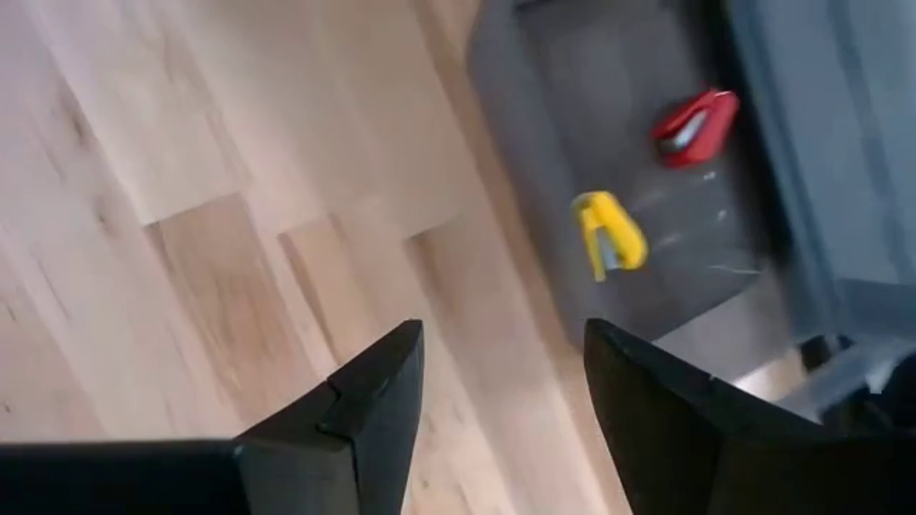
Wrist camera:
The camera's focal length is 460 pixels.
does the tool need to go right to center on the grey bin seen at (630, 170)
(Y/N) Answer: Y
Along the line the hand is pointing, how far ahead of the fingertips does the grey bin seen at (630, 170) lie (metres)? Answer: around 0.13 m
